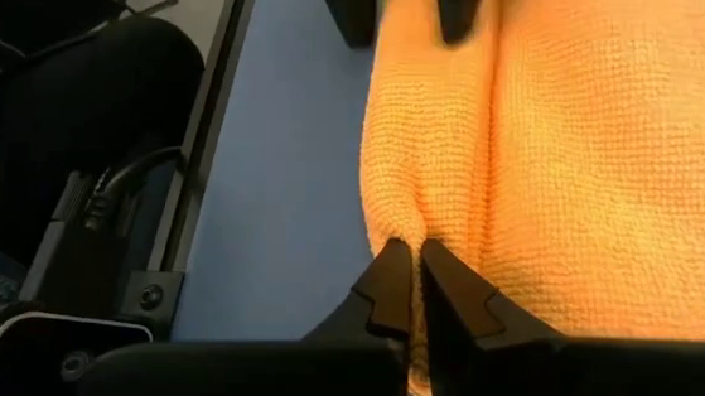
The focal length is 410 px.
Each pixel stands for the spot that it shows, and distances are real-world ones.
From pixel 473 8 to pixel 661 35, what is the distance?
5.5 cm

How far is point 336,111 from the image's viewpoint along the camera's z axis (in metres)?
0.156

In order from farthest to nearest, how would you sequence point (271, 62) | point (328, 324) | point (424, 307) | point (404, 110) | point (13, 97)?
point (13, 97), point (271, 62), point (404, 110), point (424, 307), point (328, 324)

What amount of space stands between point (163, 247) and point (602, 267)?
14.8 cm

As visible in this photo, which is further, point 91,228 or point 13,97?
point 13,97

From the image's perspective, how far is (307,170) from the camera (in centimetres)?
15.0

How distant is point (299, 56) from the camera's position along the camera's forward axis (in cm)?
17.7

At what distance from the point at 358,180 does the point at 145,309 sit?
0.089m

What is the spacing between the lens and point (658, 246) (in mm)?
99

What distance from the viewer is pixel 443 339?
73 mm

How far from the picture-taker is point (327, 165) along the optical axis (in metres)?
0.148

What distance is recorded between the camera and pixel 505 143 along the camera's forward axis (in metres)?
0.120

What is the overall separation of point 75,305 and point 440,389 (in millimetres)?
108

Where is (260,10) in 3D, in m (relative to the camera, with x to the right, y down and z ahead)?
(-0.046, -0.093, 0.200)

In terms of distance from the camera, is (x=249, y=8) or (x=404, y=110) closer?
(x=404, y=110)

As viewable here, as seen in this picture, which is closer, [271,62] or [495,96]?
[495,96]

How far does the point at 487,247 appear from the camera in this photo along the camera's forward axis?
0.370ft

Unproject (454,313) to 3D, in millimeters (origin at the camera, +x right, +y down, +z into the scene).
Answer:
(17, 19, 66)

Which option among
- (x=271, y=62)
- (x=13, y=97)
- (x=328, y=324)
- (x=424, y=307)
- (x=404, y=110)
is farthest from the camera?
(x=13, y=97)

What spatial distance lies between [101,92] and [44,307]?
47.5 cm

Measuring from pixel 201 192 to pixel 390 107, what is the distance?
0.086 m

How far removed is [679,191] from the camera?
0.102 m

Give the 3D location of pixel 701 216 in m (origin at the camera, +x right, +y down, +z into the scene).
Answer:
(0.088, 0.005, 0.099)
